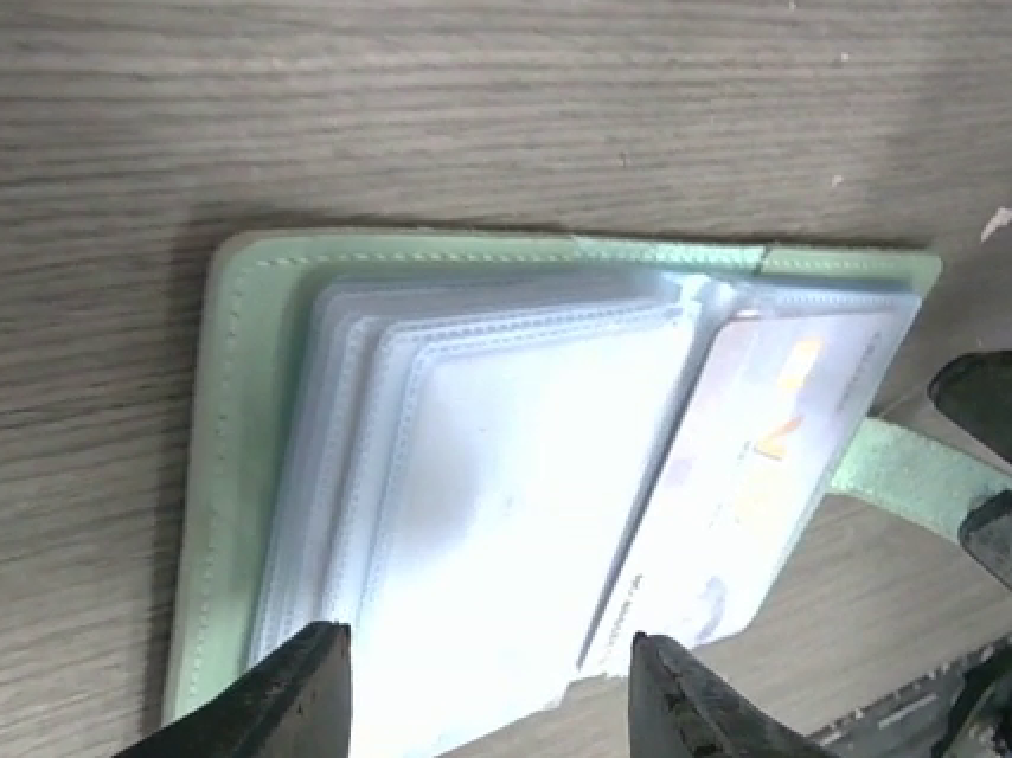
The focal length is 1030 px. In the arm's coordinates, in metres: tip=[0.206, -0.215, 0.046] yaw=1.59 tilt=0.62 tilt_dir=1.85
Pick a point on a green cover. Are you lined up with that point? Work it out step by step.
Green cover: at (276, 268)
Spot straight below the gripper: (417, 570)
Offset right in the picture ≈ -0.012 m
Offset up in the picture ≈ 0.051 m
Picture right, in the arm's axes = (cos(yaw), sin(yaw)) = (cos(1.59), sin(1.59)) = (-0.019, 1.000)
Picture up, in the arm's axes = (-sin(yaw), cos(yaw)) = (-1.000, -0.019)
Move = offset right · picture right + offset up · picture up = -0.012 · (-0.019, 1.000) + 0.051 · (-1.000, -0.019) = (-0.051, -0.013) m
New position = tip + move = (0.206, -0.215) + (-0.051, -0.013) = (0.155, -0.228) m
Length of the move = √((-0.051)² + (-0.013)²) = 0.053 m
Lined up (within 0.02 m)? 0.053 ≥ 0.02, so no
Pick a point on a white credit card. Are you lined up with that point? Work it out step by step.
White credit card: at (792, 373)
Spot straight below the gripper: (417, 570)
Offset right in the picture ≈ 0.085 m
Offset up in the picture ≈ 0.004 m
Picture right, in the arm's axes = (cos(yaw), sin(yaw)) = (cos(1.59), sin(1.59)) = (-0.019, 1.000)
Picture up, in the arm's axes = (-sin(yaw), cos(yaw)) = (-1.000, -0.019)
Move = offset right · picture right + offset up · picture up = 0.085 · (-0.019, 1.000) + 0.004 · (-1.000, -0.019) = (-0.006, 0.085) m
New position = tip + move = (0.206, -0.215) + (-0.006, 0.085) = (0.200, -0.130) m
Length of the move = √((-0.006)² + 0.085²) = 0.085 m
Lined up (within 0.02 m)? 0.085 ≥ 0.02, so no
